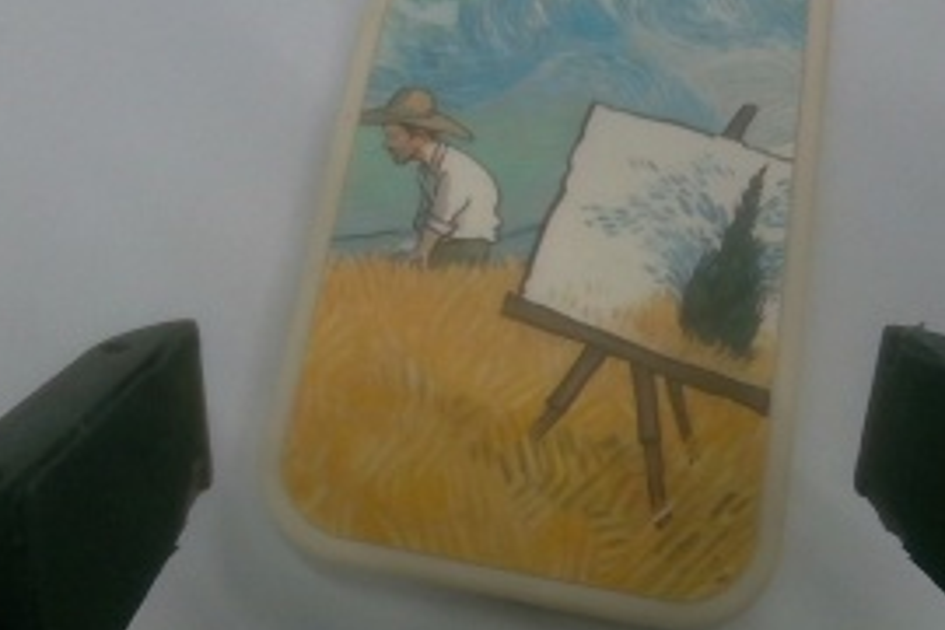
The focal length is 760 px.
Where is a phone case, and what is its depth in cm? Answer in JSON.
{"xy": [530, 439], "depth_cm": 12.1}
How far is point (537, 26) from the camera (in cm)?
14.1
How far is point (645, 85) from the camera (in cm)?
13.9
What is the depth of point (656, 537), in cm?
12.0
